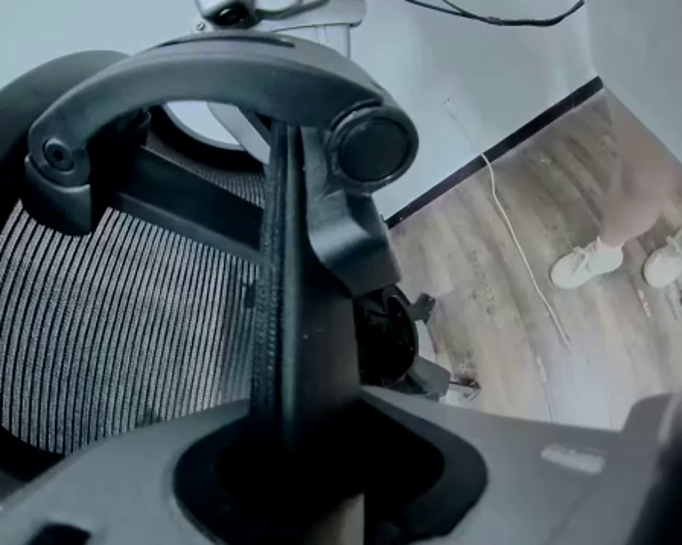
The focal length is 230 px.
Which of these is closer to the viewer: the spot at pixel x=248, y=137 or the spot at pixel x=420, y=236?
The spot at pixel x=248, y=137

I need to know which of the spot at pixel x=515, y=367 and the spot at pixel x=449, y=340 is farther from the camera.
The spot at pixel x=449, y=340

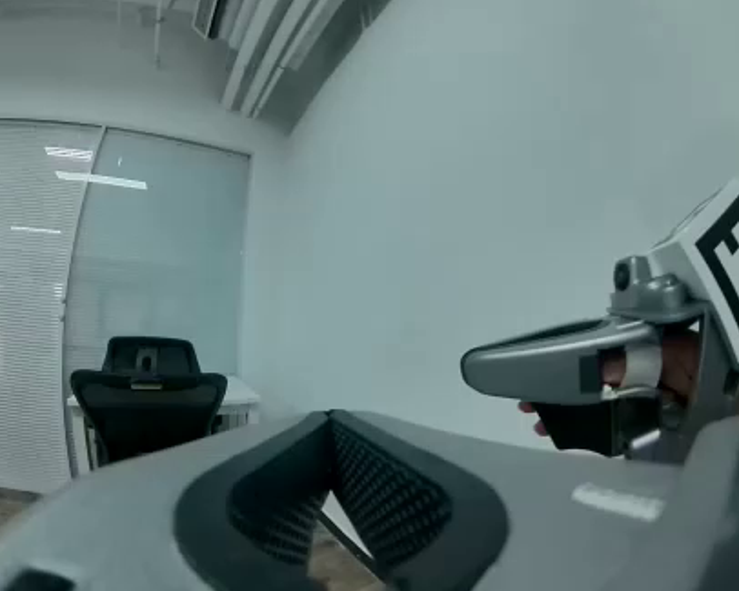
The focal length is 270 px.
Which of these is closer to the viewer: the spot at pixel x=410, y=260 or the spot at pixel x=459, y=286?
The spot at pixel x=459, y=286

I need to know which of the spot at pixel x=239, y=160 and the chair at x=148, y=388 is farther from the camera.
The spot at pixel x=239, y=160

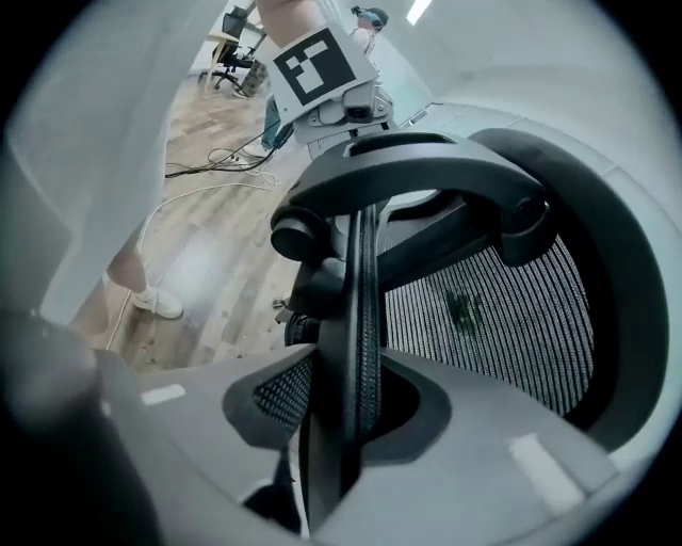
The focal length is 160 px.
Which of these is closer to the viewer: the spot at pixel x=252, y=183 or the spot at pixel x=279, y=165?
The spot at pixel x=252, y=183

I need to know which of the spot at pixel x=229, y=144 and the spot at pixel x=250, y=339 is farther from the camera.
The spot at pixel x=229, y=144

